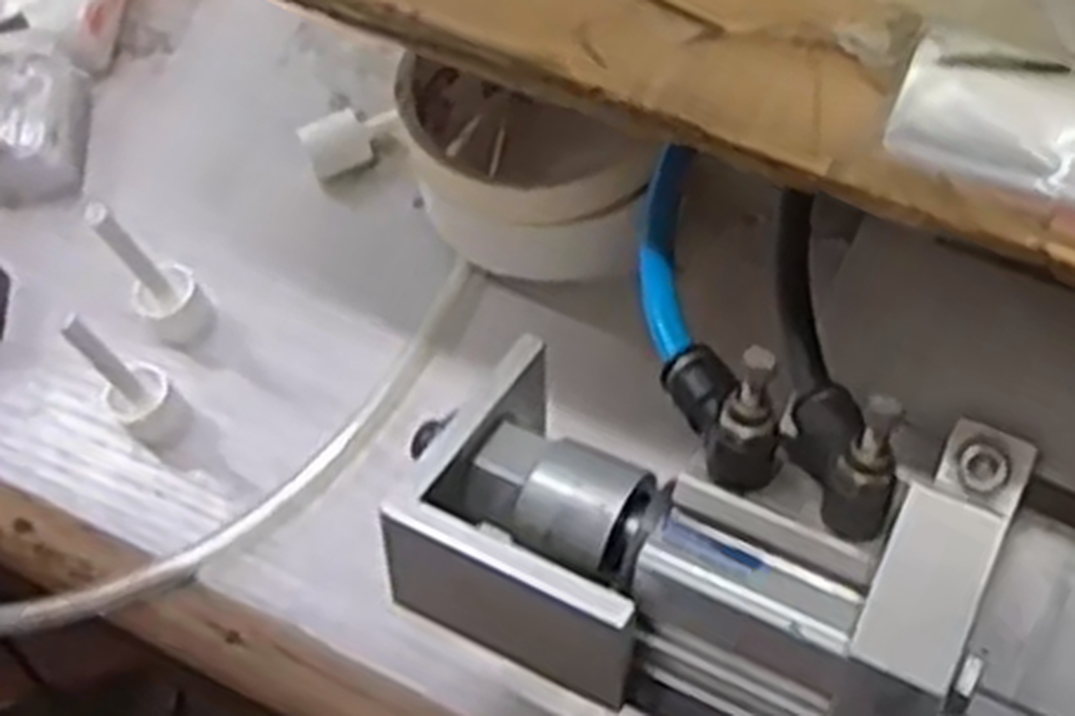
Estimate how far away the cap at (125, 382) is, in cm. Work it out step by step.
Edge pixels: (74, 317), (163, 450)
Physical span ≈ 4.6 cm
Apparent span = √((163 - 74)² + (450 - 317)²) = 160 px
Focal length ≈ 1340 px
Distance = focal length × physical span / apparent span = 1340 × 4.6 / 160 = 38.5 cm
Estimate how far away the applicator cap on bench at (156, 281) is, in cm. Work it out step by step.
Edge pixels: (91, 202), (197, 345)
Physical span ≈ 5.3 cm
Apparent span = √((197 - 91)² + (345 - 202)²) = 178 px
Distance = focal length × physical span / apparent span = 1340 × 5.3 / 178 = 39.9 cm
